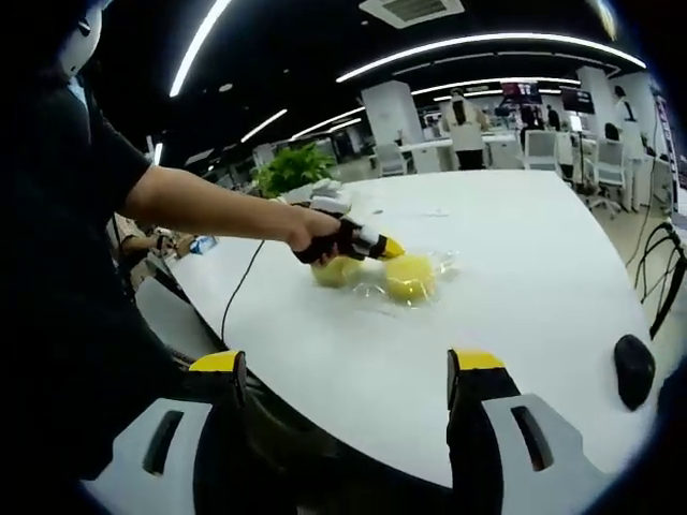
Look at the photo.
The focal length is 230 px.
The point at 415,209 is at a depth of 26.3 inches.
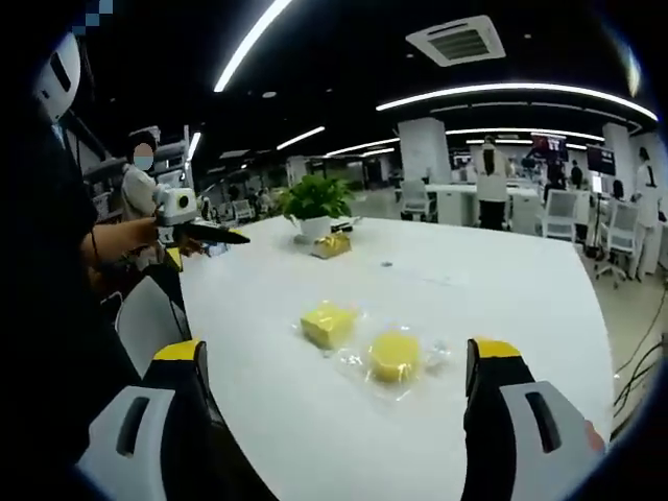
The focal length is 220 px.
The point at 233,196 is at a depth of 203.3 inches.
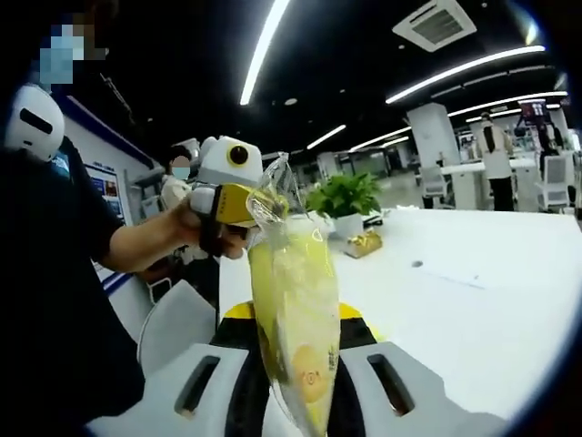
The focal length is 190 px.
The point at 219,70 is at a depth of 77.1 inches.
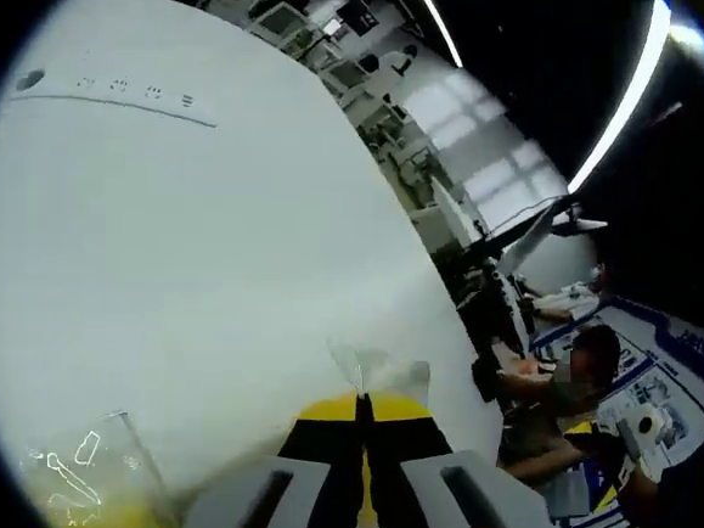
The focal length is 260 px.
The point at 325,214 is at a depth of 11.6 inches.
